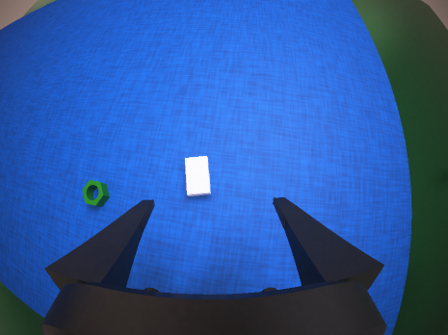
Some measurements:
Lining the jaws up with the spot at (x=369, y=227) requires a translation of 21 centimeters to the right and 9 centimeters down.
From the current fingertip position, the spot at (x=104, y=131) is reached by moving 17 centimeters to the left, 1 centimeter up and 16 centimeters forward.
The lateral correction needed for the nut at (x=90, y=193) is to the left.
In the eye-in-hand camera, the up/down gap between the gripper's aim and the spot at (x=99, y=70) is 11 centimeters up.
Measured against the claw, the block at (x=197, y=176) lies left.
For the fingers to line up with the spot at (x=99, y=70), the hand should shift 21 centimeters to the left.
